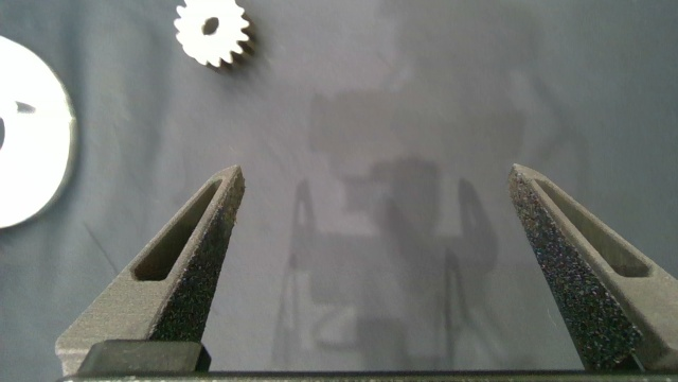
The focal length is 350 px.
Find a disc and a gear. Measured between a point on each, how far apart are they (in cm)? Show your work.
Disc: pixel (36, 110), depth: about 23.7 cm
Gear: pixel (210, 24), depth: about 20.4 cm
Gap in the image plane: about 14.0 cm
Depth gap = 23.7 - 20.4 = 3.3 cm
Total distance = sqrt(gap in the image plane^2 + depth gap^2) = sqrt(14.0^2 + 3.3^2) = 14.4 cm
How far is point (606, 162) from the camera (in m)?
0.20
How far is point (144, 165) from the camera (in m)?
0.24
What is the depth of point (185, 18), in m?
0.20
